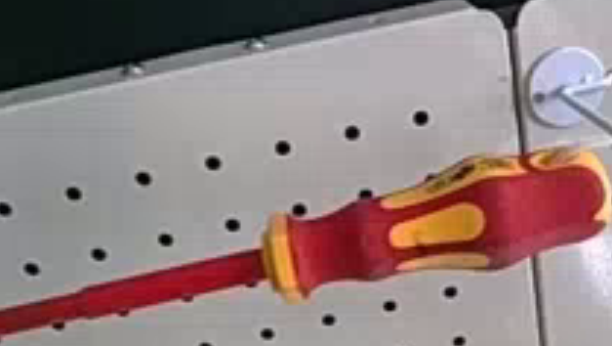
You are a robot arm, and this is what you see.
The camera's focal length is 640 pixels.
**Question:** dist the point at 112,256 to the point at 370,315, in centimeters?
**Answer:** 11.7 cm

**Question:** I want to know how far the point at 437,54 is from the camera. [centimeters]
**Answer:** 24.9 cm

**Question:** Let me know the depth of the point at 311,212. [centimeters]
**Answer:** 27.6 cm

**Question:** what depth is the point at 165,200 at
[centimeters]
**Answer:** 27.4 cm

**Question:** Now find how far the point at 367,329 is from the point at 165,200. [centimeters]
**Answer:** 11.0 cm

